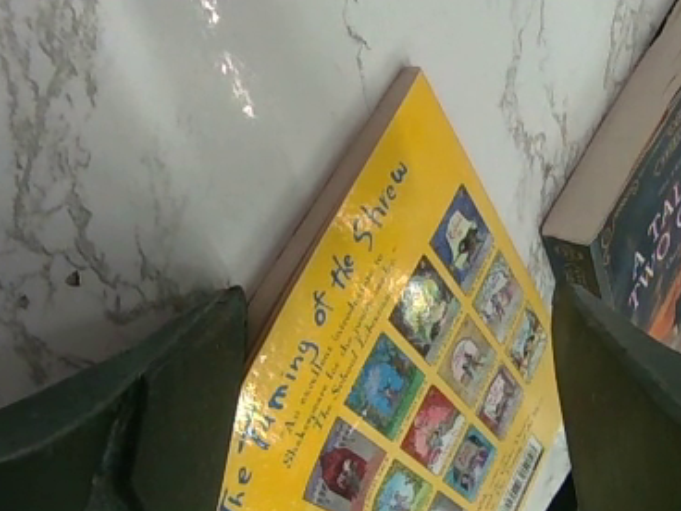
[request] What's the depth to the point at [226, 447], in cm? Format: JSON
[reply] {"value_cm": 13.7}
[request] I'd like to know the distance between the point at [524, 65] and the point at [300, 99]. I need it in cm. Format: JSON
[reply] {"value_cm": 9.7}
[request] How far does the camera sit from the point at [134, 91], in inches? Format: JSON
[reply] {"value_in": 4.9}
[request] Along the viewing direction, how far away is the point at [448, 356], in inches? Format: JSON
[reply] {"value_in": 8.6}
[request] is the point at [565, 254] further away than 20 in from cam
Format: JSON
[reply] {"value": false}
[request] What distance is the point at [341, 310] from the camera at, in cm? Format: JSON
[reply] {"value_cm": 17.1}
